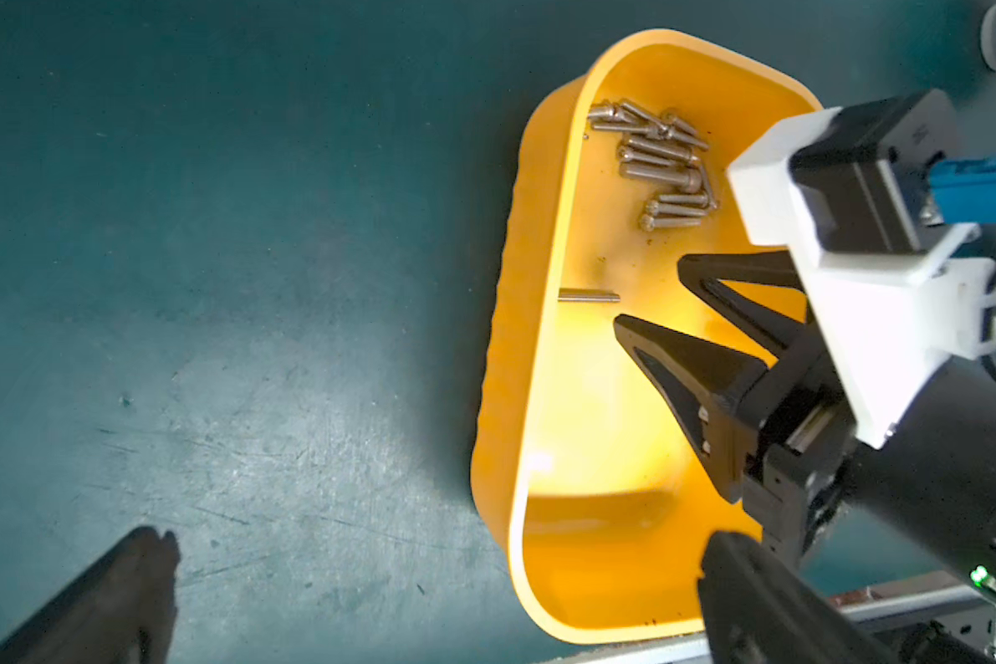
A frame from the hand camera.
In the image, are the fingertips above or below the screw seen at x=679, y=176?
Below
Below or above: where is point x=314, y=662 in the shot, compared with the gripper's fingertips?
Below
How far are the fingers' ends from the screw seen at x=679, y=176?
Roughly 0.26 meters
